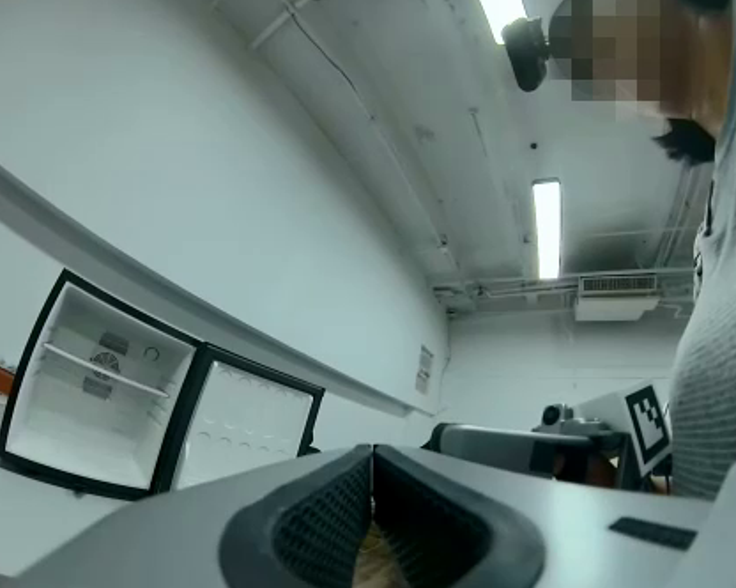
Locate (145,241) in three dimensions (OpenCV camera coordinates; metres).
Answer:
(-1.022, -0.256, 1.024)

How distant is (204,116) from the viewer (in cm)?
124.7

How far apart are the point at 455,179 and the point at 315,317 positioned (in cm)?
184.0

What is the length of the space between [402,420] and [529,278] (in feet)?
7.915

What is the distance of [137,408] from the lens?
0.653 meters

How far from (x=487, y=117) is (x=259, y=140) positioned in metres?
1.732

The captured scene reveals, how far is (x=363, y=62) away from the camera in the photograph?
1.704 m

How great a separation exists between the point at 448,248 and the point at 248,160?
2.036m

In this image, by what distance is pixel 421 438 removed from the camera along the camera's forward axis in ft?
10.286

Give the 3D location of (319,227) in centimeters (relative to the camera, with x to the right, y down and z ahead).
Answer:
(-36.2, -49.9, 195.9)

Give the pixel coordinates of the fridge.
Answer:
[92,388]

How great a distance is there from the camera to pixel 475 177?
2349mm

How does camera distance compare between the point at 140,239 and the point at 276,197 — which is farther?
the point at 276,197

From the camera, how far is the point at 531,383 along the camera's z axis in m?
3.040

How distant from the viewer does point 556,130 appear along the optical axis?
1743mm

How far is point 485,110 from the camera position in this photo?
1809 mm

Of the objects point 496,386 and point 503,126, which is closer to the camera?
point 503,126

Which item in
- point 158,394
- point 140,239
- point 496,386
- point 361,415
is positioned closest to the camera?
point 158,394
